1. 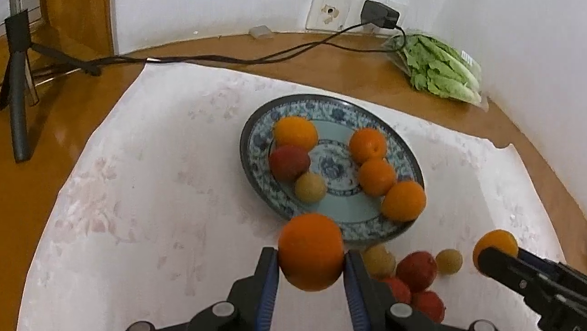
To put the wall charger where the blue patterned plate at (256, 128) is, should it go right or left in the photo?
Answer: left
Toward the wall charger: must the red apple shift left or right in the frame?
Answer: right
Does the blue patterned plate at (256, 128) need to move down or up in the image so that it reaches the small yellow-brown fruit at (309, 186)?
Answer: down
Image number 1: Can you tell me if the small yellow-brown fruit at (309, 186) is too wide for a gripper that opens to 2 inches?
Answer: no
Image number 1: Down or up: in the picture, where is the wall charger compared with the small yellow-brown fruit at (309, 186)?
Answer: up
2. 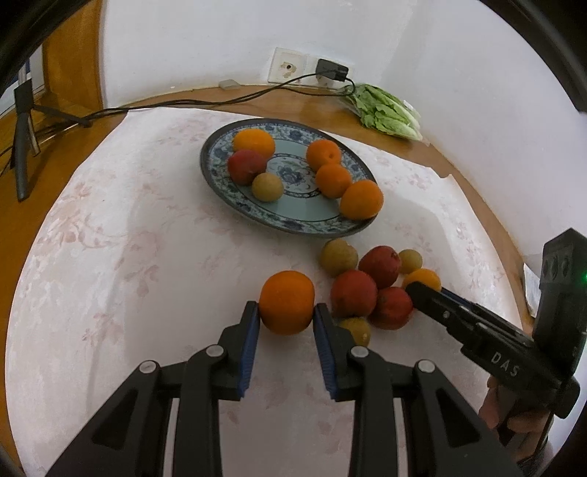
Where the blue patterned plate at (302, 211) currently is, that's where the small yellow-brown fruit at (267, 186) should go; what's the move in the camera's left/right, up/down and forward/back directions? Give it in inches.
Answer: right 1.1 inches, down 0.6 inches, forward 0.8 inches
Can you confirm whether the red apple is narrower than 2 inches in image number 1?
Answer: yes
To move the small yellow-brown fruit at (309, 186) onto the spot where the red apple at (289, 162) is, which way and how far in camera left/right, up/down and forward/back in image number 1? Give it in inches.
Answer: left 0.6 inches, up 0.8 inches, forward 0.1 inches
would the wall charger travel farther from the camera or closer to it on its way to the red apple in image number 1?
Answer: closer
